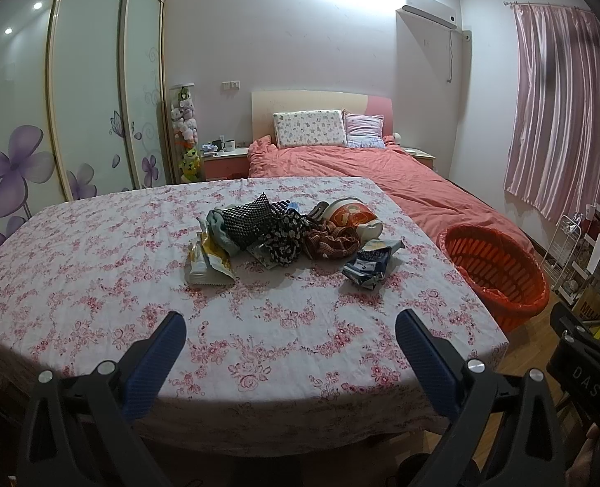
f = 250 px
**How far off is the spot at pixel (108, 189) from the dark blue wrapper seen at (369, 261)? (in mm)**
About 1578 millimetres

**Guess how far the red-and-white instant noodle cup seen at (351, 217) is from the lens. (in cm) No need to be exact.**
About 41 centimetres

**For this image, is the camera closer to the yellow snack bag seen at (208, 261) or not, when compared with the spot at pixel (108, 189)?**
Yes

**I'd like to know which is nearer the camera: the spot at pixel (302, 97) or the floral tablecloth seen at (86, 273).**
The floral tablecloth seen at (86, 273)

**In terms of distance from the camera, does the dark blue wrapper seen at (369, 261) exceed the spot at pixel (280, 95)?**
No

